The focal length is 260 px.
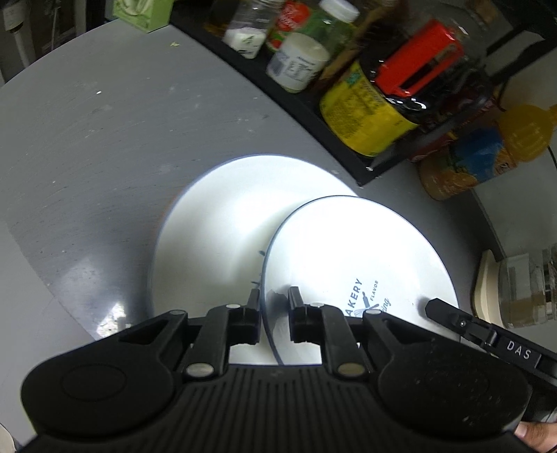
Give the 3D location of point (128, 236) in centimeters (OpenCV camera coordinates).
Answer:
(-11.6, 0.2, 18.1)

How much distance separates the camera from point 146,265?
0.183 meters

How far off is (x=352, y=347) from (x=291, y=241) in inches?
4.21

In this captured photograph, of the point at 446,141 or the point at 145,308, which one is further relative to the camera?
the point at 446,141

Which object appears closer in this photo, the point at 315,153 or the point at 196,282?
the point at 196,282

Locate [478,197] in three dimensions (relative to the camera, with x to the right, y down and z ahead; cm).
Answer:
(40.3, -7.4, 40.3)

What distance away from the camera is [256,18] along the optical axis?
0.214 metres

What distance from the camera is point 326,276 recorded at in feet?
0.606

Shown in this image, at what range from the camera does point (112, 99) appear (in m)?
0.198

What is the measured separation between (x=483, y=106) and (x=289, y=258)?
0.217m

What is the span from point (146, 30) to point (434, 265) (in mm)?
427

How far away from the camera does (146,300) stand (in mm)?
176

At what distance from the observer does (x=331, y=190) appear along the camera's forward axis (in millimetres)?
228

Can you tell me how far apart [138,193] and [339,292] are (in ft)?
0.585

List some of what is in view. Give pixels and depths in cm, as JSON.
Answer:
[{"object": "table", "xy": [87, 146], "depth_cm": 17.9}, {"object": "yellow-labelled bottle", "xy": [362, 115], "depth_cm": 23.3}, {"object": "small white plate", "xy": [355, 251], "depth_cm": 19.7}, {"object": "larger white plate", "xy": [216, 223], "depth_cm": 18.6}, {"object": "black rack", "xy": [313, 115], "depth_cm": 26.9}]

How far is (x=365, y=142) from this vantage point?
0.259 meters

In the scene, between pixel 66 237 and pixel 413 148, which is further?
pixel 413 148

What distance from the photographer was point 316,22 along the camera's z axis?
0.672 feet
